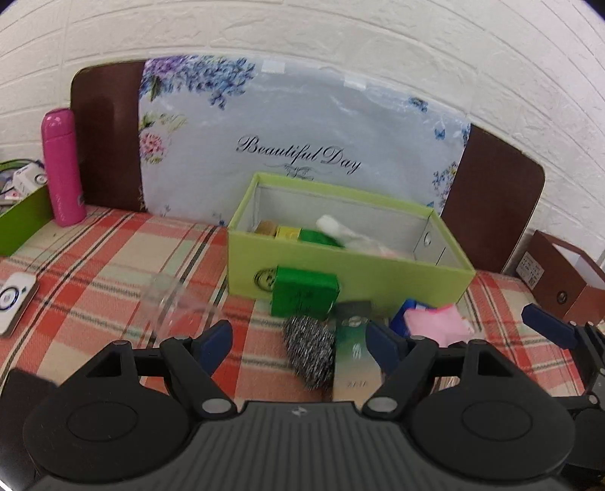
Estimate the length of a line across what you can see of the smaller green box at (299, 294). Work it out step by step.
Physical size ≈ 6.3 cm
Opposite edges: (273, 291), (335, 299)
Size in pixels = √((335 − 273)² + (299 − 291)²) = 63 px
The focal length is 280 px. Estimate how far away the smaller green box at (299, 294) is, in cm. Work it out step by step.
Distance = focal length × physical size / size in pixels = 280 × 6.3 / 63 = 28.0 cm
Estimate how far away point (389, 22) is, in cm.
26.9
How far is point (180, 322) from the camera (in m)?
0.268
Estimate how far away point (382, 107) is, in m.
0.326
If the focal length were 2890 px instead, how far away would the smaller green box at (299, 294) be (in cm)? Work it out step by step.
Distance = focal length × physical size / size in pixels = 2890 × 6.3 / 63 = 289.0 cm
